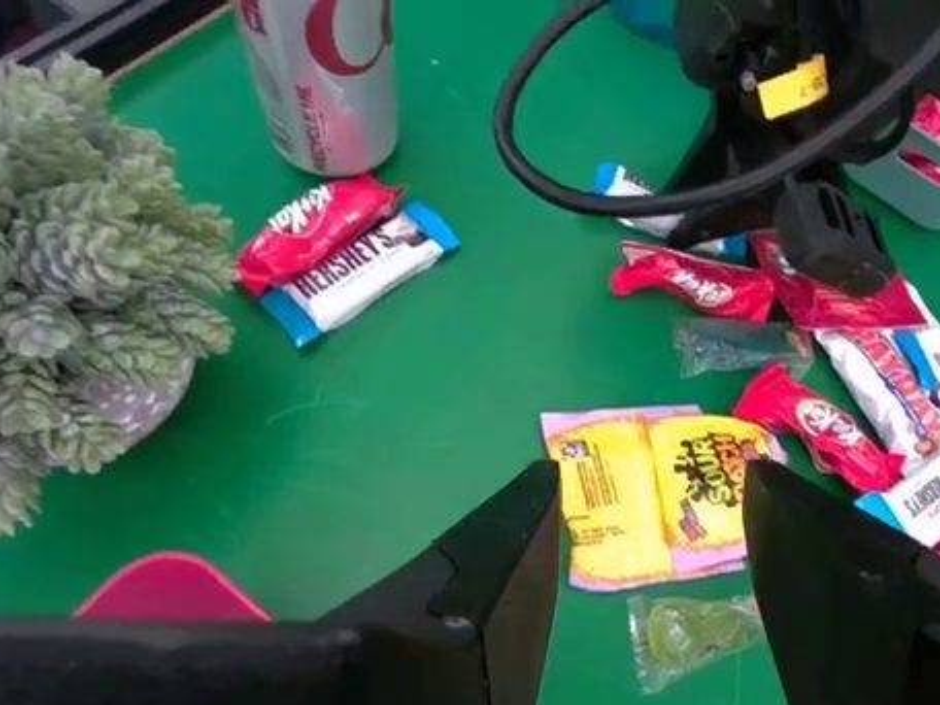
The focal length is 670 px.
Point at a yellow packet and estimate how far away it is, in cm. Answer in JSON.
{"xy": [598, 452], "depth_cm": 30.2}
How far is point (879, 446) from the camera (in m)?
0.34
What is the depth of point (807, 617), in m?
0.08
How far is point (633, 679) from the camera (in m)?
0.27
